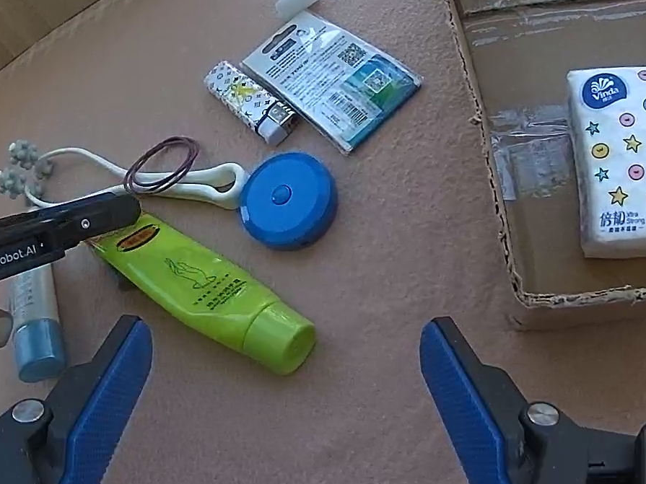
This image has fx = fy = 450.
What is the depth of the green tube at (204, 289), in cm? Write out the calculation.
Physical span ≈ 3.6 cm
Opposite edges: (184, 323), (224, 258)
Apparent span = √((224 - 184)² + (323 - 258)²) = 76 px
Depth = focal length × physical span / apparent span = 450 × 3.6 / 76 = 21.3 cm
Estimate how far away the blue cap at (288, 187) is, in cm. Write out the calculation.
Physical span ≈ 4.9 cm
Opposite edges: (288, 153), (288, 249)
Apparent span = 249 - 153 = 96 px
Depth = focal length × physical span / apparent span = 450 × 4.9 / 96 = 23.0 cm
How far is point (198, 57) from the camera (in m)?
0.315
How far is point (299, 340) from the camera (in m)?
0.181
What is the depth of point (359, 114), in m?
0.223
